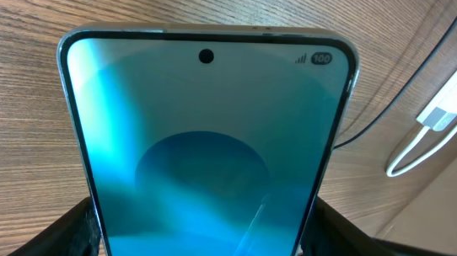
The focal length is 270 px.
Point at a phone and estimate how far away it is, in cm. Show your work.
Position in the image: (206, 104)
Edges: (78, 144), (331, 144)
Span in the image = 331 - 78 = 253 px
Physical span: about 6.6 cm
Depth = focal length * physical span / span in the image = 270 * 6.6 / 253 = 7.0 cm
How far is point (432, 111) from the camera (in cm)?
37.2
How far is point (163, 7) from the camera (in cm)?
14.2
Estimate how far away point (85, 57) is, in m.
0.061
